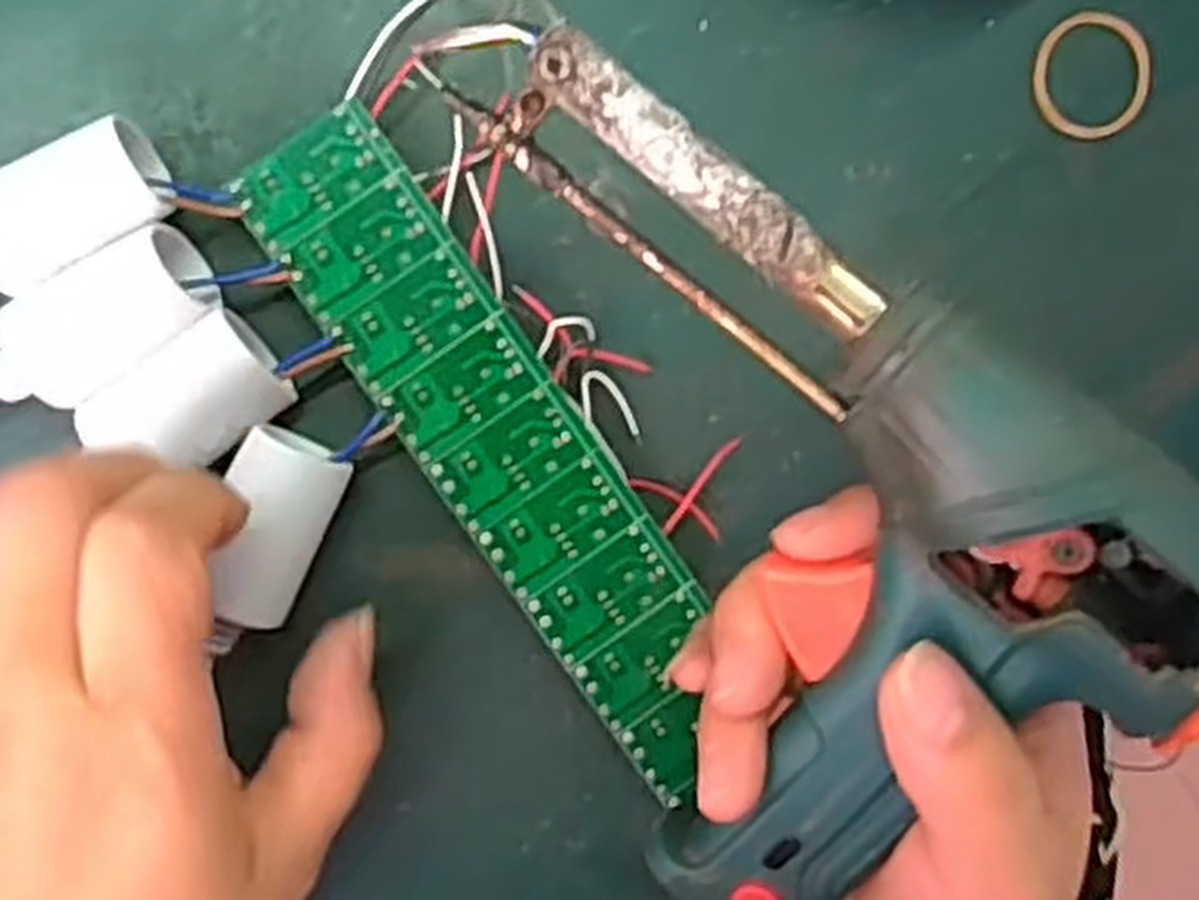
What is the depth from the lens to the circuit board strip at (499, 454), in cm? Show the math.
Edge pixels: (247, 170), (691, 793)
Real size across the line of sight: about 19.0 cm
Apparent size = sqrt((691 - 247)^2 + (793 - 170)^2) = 765 px
Focal length: about 1250 px
Depth = focal length * real size / apparent size = 1250 * 19.0 / 765 = 31.0 cm
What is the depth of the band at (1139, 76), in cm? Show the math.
Edge pixels: (1091, 10), (1091, 142)
Real size across the line of sight: about 3.4 cm
Apparent size = 142 - 10 = 132 px
Depth = focal length * real size / apparent size = 1250 * 3.4 / 132 = 32.2 cm
